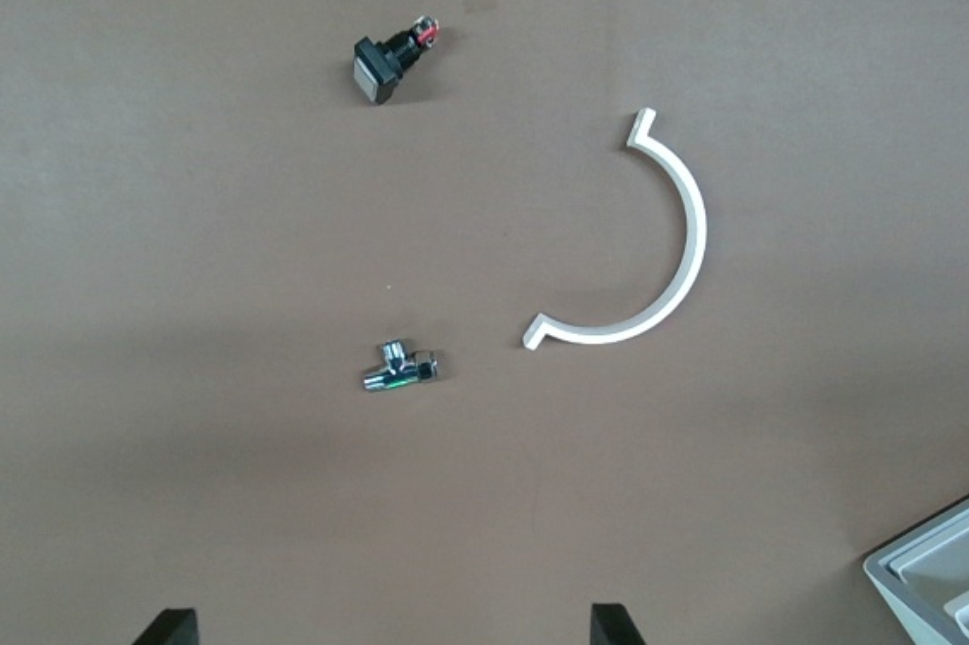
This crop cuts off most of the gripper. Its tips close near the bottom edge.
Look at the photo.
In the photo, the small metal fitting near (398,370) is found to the left of the gripper.
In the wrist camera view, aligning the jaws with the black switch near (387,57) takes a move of 26 millimetres left and 248 millimetres up.
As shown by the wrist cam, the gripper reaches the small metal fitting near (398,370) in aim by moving up.
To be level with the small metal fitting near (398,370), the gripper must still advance 371 millimetres.
